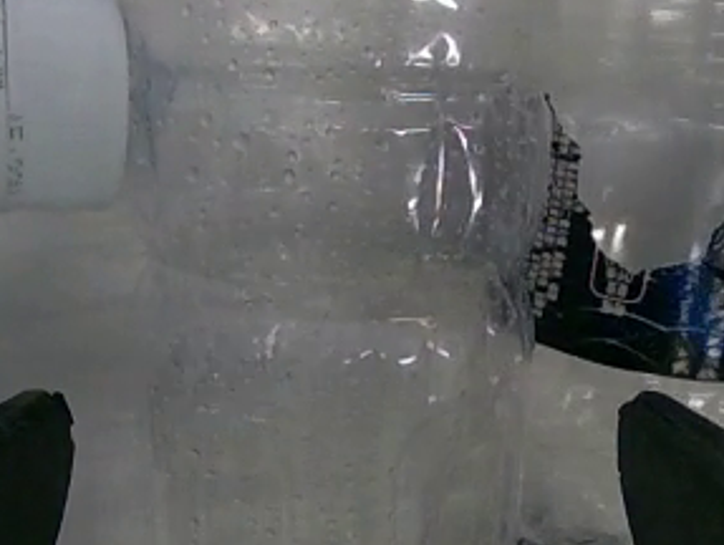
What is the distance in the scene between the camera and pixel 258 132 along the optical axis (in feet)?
0.435

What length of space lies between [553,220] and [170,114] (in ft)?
0.216

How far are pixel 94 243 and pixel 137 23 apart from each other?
0.166 feet

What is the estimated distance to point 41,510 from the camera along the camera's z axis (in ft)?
0.460

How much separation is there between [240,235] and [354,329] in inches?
0.86

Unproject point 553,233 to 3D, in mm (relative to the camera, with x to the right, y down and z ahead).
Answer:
(32, -6, 164)

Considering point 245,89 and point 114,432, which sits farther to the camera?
point 114,432

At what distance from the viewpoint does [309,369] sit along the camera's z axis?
0.146 metres

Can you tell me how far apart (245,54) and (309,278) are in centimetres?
3.3

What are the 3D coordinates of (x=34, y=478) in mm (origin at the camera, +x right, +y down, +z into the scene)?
(-46, 29, 137)

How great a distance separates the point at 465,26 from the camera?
0.449 ft

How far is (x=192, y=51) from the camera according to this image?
0.427 ft

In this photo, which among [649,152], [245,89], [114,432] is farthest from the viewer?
[114,432]

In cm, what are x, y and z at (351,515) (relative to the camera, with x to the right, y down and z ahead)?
(-0.2, 3.8, 15.2)

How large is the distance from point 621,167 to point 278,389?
0.066 meters

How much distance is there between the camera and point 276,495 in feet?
0.491

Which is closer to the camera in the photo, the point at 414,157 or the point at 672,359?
the point at 414,157

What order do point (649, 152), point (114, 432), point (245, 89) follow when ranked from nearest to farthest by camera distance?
point (245, 89)
point (649, 152)
point (114, 432)

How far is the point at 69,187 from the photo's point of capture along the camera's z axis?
128mm

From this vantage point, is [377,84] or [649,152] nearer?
[377,84]

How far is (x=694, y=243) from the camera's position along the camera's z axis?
0.532 ft

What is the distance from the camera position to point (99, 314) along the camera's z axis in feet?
0.573

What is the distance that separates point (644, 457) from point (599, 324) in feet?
0.110
